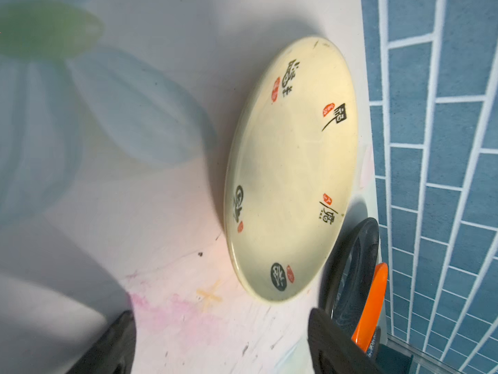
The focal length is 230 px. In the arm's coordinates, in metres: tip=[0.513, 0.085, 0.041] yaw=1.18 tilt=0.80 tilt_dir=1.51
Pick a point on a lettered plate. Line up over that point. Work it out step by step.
Lettered plate: pixel (293, 153)
Going straight down, the gripper lands at: (181, 290)
Gap right in the image: about 0.095 m
Gap up in the image: about 0.053 m
Image right, in the arm's axes = (cos(yaw), sin(yaw)) = (cos(1.18), sin(1.18)) = (0.381, 0.925)
Image up, in the arm's axes = (-sin(yaw), cos(yaw)) = (-0.925, 0.381)
Move = gap right * image right + gap up * image up = 0.095 * (0.381, 0.925) + 0.053 * (-0.925, 0.381) = (-0.013, 0.108) m
Target = tip + move = (0.513, 0.085) + (-0.013, 0.108) = (0.500, 0.193) m
Length of the move = sqrt((-0.013)^2 + 0.108^2) = 0.109 m
Already lined up (within 0.02 m)? 0.109 >= 0.02, so no
